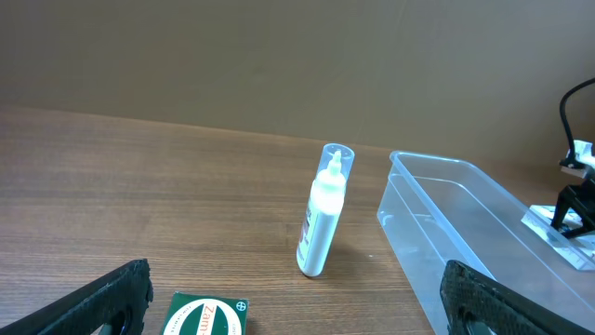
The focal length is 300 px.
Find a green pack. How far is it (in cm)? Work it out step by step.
Position in the image: (201, 314)
Endpoints: (167, 313), (246, 313)
Size in the image = 246 - 167 = 79 px
Real size: about 5.9 cm
Distance = focal length * real size / size in the image = 300 * 5.9 / 79 = 22.4 cm
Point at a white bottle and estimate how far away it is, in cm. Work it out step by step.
Position in the image: (327, 192)
Endpoints: (307, 206), (339, 213)
Size in the image = sqrt((339 - 307)^2 + (213 - 206)^2) = 33 px
Real size: about 3.0 cm
Distance = focal length * real size / size in the image = 300 * 3.0 / 33 = 27.3 cm
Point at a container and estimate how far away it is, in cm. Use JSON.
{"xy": [484, 235], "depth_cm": 37.5}
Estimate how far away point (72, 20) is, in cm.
46.1
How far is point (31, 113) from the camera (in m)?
0.498
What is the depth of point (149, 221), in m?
0.339
